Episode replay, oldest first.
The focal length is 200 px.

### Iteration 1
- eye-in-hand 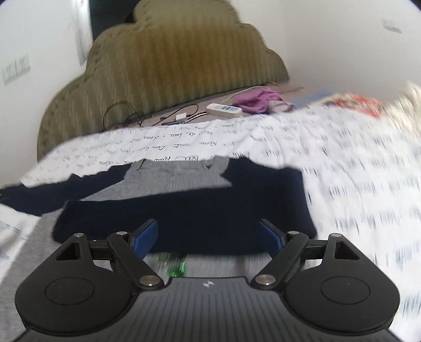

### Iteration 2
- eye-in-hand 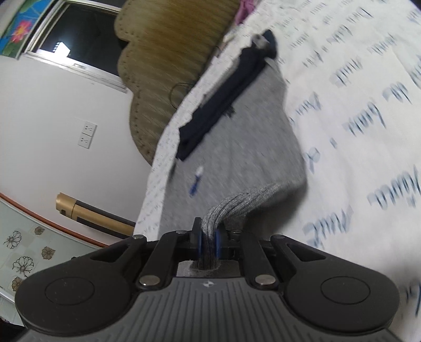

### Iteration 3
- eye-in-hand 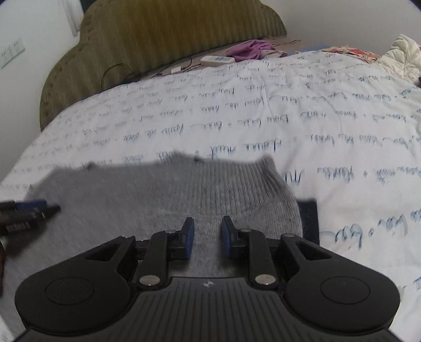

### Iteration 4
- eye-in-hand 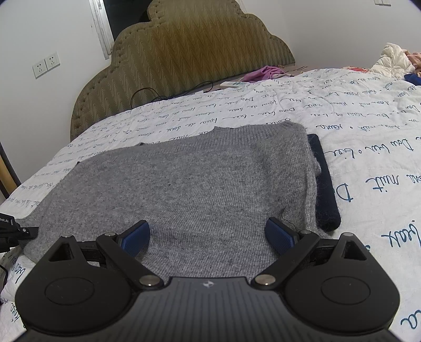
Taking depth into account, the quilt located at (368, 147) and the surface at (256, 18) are 1779mm apart.
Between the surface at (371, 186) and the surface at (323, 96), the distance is 332mm.
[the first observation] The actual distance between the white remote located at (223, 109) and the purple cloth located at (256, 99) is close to 155mm.
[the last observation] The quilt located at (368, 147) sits 180mm from the camera.
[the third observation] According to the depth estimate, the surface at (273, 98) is 316mm from the camera.
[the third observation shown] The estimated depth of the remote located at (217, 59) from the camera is 735mm.
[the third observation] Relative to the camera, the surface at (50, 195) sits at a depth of 221mm.
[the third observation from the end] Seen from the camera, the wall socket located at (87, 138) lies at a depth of 1113mm.
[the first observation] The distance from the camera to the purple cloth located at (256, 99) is 793mm.
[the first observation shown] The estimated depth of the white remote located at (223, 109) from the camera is 794mm.
